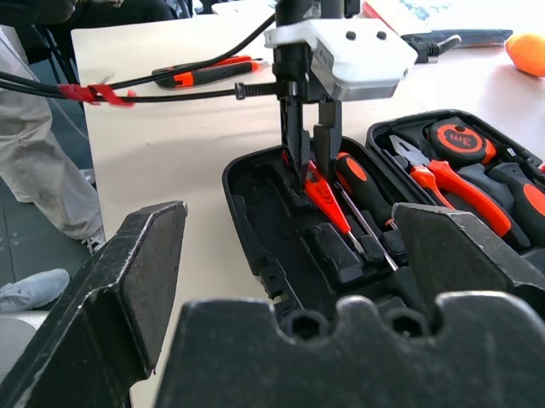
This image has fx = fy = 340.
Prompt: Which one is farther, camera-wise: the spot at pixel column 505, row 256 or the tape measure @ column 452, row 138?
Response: The tape measure @ column 452, row 138, I'd say.

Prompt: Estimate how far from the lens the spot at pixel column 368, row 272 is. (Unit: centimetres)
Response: The camera is 23.7 cm from the spot at pixel column 368, row 272.

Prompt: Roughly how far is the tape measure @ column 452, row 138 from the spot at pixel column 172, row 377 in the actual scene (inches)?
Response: Roughly 13.7 in in a straight line.

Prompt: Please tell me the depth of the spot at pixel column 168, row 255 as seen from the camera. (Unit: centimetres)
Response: The spot at pixel column 168, row 255 sits about 8.3 cm away.

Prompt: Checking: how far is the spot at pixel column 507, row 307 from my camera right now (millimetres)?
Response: About 51 mm.

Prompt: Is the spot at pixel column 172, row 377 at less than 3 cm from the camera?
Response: No.

